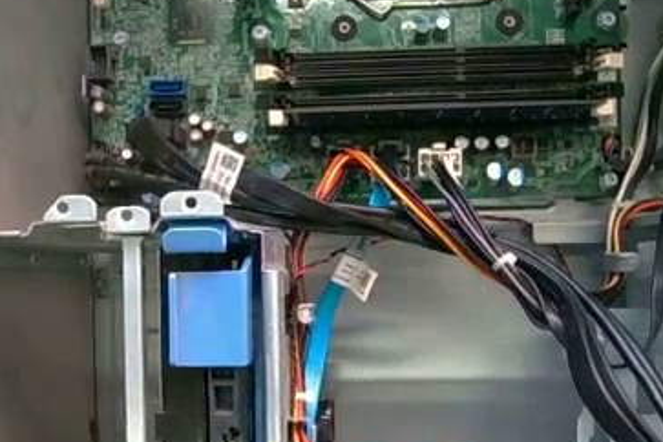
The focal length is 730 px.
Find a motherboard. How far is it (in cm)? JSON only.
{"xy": [406, 0], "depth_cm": 32.9}
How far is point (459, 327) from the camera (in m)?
0.349
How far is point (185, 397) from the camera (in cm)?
20.4
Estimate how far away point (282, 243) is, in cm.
27.4
